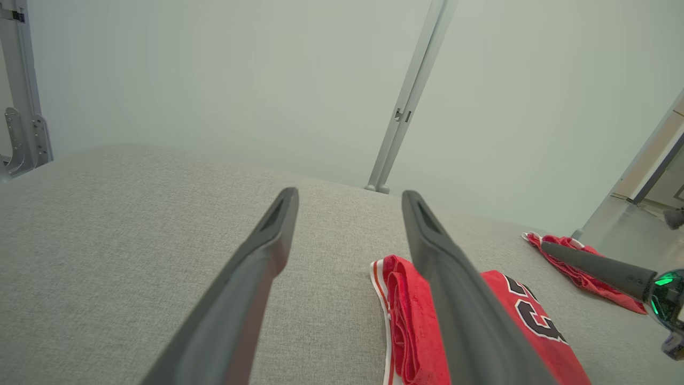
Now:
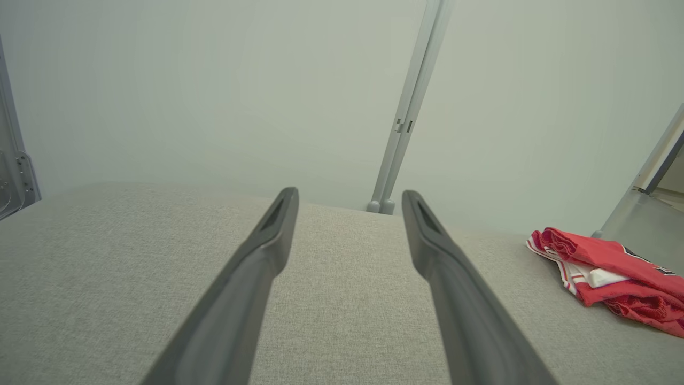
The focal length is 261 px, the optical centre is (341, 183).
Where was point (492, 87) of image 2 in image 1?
[487, 85]
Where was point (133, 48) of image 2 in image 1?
[154, 23]
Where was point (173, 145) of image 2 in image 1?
[185, 118]
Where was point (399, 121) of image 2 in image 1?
[399, 110]
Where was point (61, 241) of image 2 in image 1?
[97, 185]
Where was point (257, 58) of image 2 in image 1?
[270, 40]
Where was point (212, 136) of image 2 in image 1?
[222, 112]
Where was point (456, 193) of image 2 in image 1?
[447, 183]
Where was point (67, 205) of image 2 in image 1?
[97, 158]
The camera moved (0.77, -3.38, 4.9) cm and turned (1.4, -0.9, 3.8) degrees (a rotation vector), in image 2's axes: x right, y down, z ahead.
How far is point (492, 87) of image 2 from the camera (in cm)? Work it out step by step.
In image 1: (487, 85)
Lens distortion: small
With the camera's turn undone = (487, 85) rotated by (-1.4, 0.9, -3.8) degrees = (484, 82)
Shift in x = 484 - 492 = -8 px, too small to triangulate
Estimated depth ≈ 70.2 cm
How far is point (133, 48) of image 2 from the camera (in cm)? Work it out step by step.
In image 1: (154, 23)
Lens distortion: too large to triangulate
Estimated depth ≈ 55.3 cm
